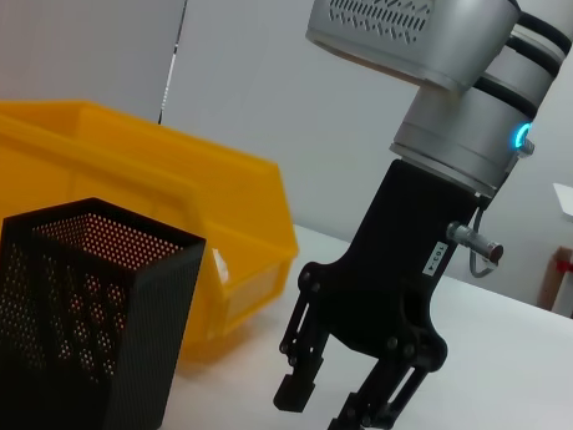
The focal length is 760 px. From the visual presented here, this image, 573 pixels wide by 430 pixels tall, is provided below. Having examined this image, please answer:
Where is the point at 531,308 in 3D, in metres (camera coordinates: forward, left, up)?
(0.813, -0.257, -0.098)

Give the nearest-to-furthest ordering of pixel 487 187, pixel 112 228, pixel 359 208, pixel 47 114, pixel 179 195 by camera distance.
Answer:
1. pixel 487 187
2. pixel 112 228
3. pixel 179 195
4. pixel 47 114
5. pixel 359 208

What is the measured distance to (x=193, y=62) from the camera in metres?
0.938

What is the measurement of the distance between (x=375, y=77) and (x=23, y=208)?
0.487 m

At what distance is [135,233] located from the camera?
40.4cm

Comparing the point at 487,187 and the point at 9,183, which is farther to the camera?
the point at 9,183

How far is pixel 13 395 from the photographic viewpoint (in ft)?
1.173

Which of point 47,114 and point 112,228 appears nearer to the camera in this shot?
point 112,228

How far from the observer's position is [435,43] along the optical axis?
0.297 metres

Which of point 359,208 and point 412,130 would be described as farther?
point 359,208

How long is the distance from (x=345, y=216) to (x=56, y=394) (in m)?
0.595

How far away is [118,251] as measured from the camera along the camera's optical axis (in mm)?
408

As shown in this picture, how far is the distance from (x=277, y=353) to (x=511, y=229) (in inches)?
94.84

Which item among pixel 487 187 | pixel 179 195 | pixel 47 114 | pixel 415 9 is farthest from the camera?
pixel 47 114

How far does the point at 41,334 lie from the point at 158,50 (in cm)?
60.4

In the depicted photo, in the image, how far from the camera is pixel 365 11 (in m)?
0.318

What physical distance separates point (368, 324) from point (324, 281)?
0.030 m

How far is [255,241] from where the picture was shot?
0.587 metres

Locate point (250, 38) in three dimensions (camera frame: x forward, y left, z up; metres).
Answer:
(0.910, 0.043, 0.214)

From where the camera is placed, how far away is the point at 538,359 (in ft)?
2.209

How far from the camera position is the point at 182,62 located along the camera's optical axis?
942 millimetres

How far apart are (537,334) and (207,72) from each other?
0.487m

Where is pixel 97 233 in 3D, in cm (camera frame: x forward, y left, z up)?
(41.1, 10.2, -1.0)
